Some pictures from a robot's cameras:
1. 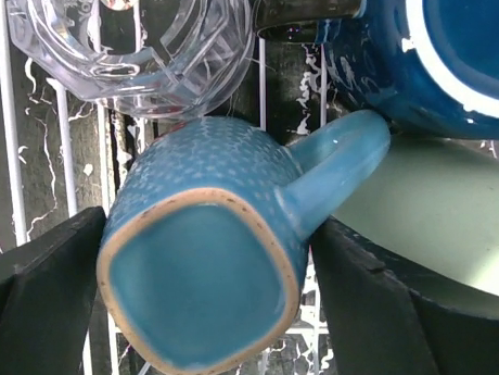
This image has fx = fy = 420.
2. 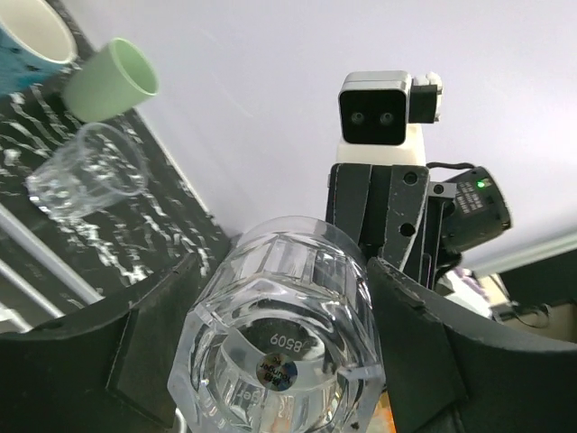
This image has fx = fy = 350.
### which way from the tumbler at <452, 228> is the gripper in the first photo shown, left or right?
left

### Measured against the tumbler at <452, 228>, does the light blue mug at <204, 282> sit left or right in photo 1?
left

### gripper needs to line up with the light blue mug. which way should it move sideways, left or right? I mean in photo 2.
left

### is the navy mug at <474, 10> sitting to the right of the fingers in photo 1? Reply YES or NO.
YES

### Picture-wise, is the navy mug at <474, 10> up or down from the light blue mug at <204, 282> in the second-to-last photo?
up

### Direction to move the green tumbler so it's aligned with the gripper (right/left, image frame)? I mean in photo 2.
right

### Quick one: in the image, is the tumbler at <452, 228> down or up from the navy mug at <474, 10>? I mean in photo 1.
down

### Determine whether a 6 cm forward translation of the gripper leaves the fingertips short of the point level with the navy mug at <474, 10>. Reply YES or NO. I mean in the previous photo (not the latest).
NO

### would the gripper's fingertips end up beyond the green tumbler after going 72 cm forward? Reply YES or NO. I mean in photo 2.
YES

